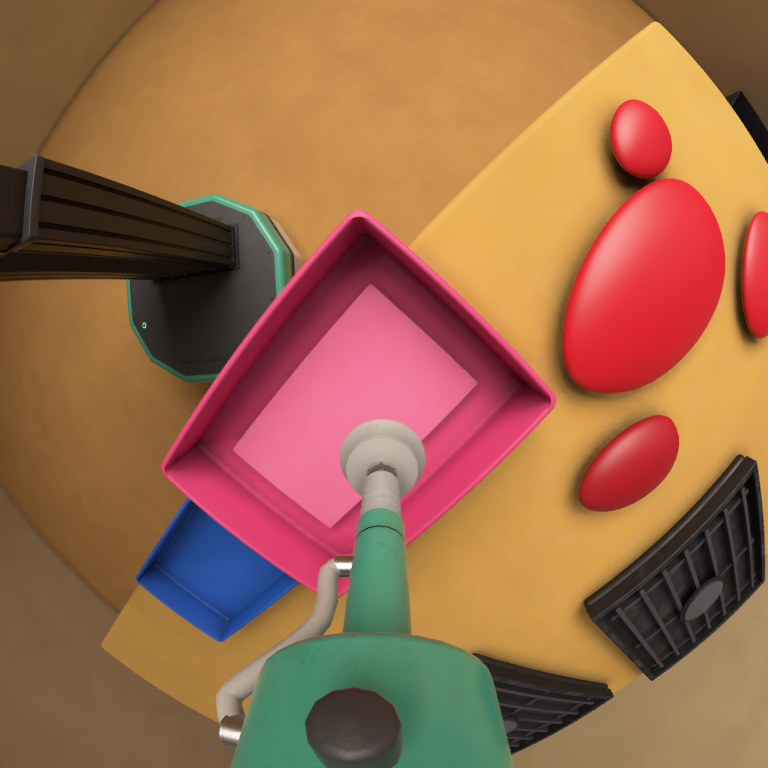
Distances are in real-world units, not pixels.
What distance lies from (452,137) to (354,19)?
2.220ft

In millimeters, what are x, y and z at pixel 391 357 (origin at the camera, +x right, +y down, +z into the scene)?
(8, -28, 387)

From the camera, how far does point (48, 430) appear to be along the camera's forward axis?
1.309m

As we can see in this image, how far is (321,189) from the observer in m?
1.068

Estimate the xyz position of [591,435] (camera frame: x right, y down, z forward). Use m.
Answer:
(0.273, 0.068, 0.422)

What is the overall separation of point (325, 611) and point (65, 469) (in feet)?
6.982

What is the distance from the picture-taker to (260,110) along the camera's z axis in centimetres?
99.3

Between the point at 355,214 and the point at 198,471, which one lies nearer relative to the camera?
the point at 355,214

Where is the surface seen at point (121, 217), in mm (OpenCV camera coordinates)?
(-411, -260, 422)

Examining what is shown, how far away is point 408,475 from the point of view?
6.77 inches

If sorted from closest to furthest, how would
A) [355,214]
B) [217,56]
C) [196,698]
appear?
[355,214], [196,698], [217,56]

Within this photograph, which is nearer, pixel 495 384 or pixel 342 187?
pixel 495 384

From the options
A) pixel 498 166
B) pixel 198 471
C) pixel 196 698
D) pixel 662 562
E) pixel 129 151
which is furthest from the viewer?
pixel 129 151

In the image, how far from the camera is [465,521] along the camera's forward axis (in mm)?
452

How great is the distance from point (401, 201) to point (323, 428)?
3.062 feet

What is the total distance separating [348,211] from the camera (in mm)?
1085

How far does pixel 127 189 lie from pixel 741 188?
1007mm

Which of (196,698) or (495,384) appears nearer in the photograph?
(495,384)

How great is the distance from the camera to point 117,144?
1001 millimetres

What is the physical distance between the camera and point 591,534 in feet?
1.504

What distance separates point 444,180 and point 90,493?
2.128 metres

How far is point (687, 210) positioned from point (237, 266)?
97.0 cm

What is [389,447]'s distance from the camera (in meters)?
0.169
